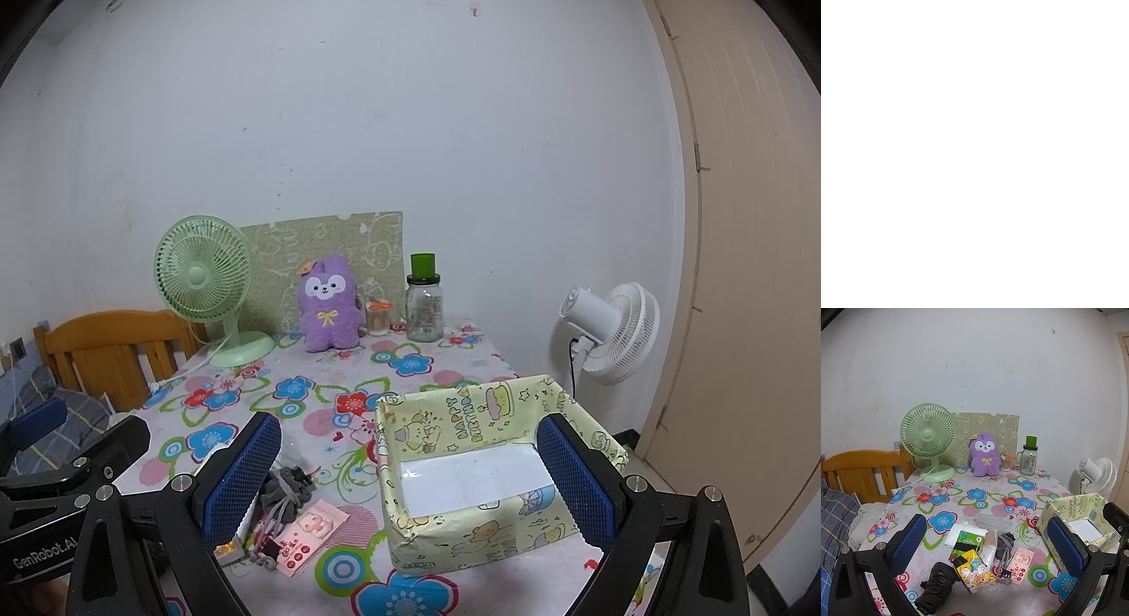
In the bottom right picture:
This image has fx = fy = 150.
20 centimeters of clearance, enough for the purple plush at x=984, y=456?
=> Yep
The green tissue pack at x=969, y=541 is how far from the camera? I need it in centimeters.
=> 27.0 centimeters
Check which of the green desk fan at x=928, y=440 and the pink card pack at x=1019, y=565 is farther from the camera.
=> The green desk fan
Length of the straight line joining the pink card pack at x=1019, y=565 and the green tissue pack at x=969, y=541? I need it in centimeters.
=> 11.4 centimeters
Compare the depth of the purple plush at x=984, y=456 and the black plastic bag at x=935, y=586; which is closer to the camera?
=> The black plastic bag
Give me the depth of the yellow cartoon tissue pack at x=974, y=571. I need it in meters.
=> 0.208 meters
